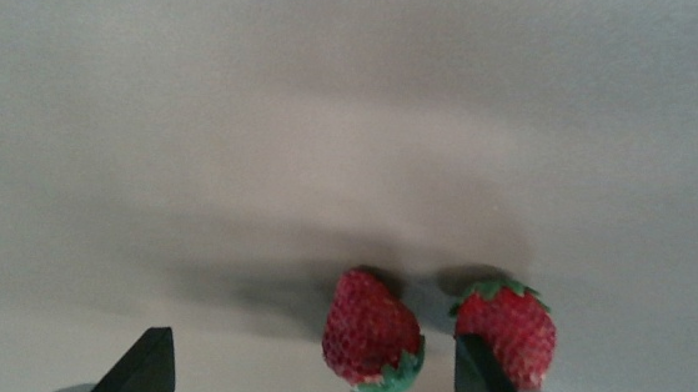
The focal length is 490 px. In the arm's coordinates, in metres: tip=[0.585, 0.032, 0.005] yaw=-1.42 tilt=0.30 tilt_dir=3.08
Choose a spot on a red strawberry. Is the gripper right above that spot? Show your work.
Red strawberry: at (372, 343)
Spot straight below the gripper: (323, 322)
Offset right in the picture: about 0.018 m
Offset up in the picture: about 0.017 m (as if seen from straight overhead; perspective puts the point's pixel below the landing spot)
Picture right, in the arm's axes = (cos(yaw), sin(yaw)) = (cos(-1.42), sin(-1.42)) = (0.150, -0.989)
Picture up, in the arm's axes = (-sin(yaw), cos(yaw)) = (0.989, 0.150)
Move = offset right * picture right + offset up * picture up = 0.018 * (0.150, -0.989) + 0.017 * (0.989, 0.150) = (0.020, -0.015) m
New position = tip + move = (0.585, 0.032) + (0.020, -0.015) = (0.605, 0.017) m
Distance to move = sqrt(0.020^2 + (-0.015)^2) = 0.025 m
Lined up (within 0.02 m)? 0.025 >= 0.02, so no
